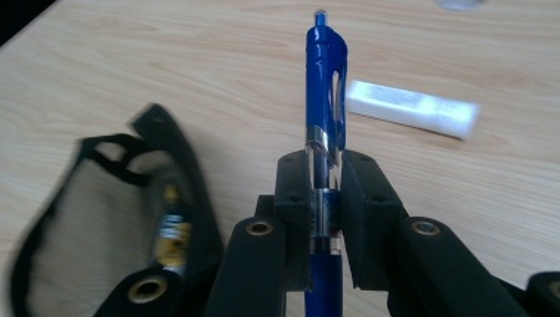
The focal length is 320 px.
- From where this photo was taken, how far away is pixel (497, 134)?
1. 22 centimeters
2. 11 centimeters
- 1. 22 centimeters
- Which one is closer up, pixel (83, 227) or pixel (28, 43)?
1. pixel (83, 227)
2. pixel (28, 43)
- 1. pixel (83, 227)
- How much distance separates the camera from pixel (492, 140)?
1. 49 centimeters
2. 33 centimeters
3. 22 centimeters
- 3. 22 centimeters
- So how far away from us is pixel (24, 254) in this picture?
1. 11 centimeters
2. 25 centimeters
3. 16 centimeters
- 3. 16 centimeters
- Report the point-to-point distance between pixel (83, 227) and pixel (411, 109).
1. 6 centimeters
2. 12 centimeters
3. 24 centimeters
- 3. 24 centimeters
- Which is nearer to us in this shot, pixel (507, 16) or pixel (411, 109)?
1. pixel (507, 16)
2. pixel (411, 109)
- 2. pixel (411, 109)
